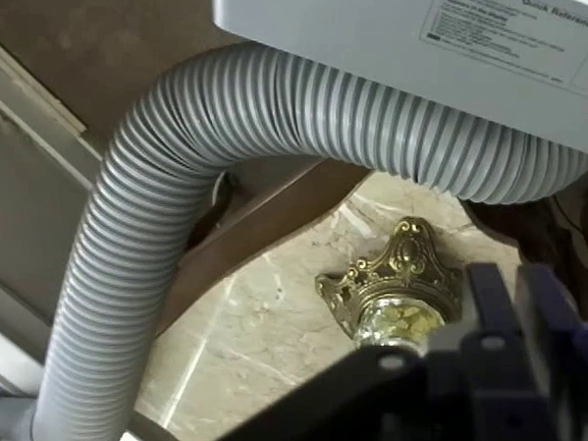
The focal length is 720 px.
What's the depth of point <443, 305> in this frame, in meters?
The camera is 0.847 meters from point <443, 305>.
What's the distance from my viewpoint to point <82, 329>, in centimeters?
Roughly 96.8 centimeters.
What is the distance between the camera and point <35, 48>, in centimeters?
147.8 centimeters, roughly.
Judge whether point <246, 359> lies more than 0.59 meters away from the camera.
yep
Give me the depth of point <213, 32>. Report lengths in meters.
I'd estimate 1.376 meters.
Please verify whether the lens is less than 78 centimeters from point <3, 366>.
nope
